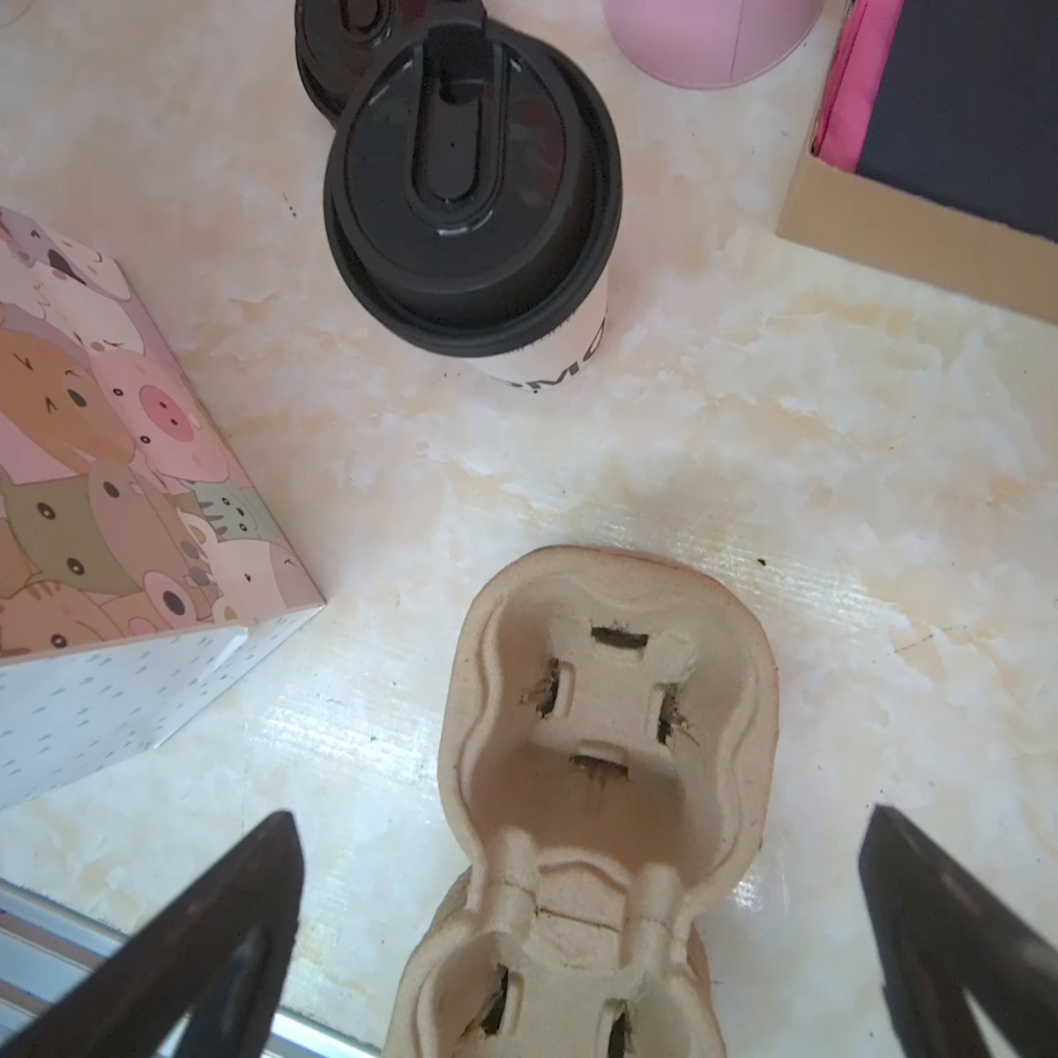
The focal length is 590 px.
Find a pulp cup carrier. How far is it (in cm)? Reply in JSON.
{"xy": [617, 733], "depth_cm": 22.9}
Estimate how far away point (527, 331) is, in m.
0.168
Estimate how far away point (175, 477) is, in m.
0.246
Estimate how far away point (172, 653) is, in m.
0.203
